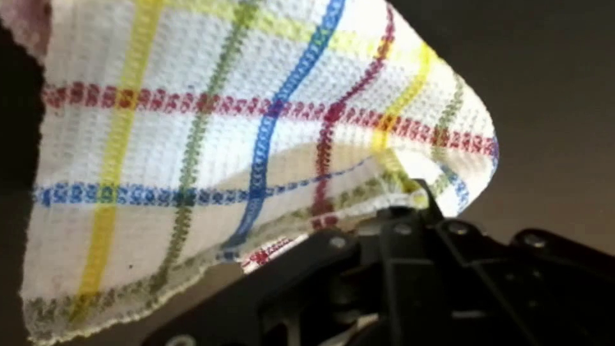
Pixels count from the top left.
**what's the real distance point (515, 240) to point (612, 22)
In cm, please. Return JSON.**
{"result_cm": 23.2}

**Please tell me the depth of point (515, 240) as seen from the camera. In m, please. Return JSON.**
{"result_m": 0.126}

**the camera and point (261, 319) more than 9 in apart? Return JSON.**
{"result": false}

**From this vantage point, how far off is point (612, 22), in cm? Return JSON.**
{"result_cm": 28.1}

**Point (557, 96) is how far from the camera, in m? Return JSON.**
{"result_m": 0.302}

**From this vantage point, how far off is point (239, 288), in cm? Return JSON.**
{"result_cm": 10.3}

